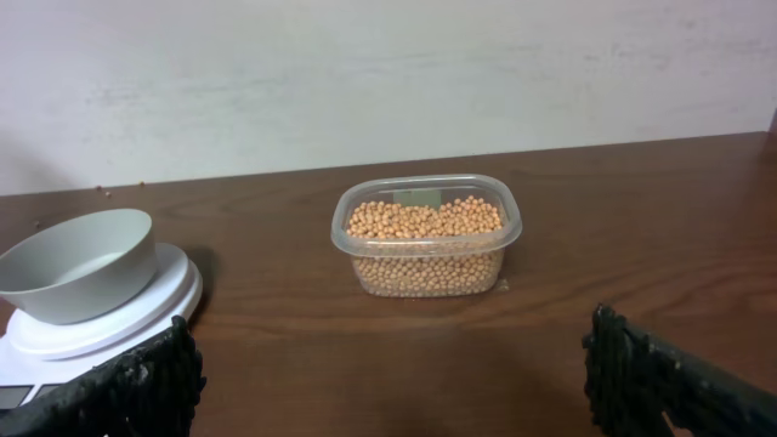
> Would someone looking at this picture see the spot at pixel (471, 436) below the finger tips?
yes
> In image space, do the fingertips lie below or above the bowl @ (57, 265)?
below
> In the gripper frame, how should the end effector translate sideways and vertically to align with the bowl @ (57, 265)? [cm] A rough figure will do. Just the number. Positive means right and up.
(-30, -12)
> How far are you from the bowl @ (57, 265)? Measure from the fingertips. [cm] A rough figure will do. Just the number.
40
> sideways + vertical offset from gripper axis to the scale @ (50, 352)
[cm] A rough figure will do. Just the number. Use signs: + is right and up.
(-25, -14)
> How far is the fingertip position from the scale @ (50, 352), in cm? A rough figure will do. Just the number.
32
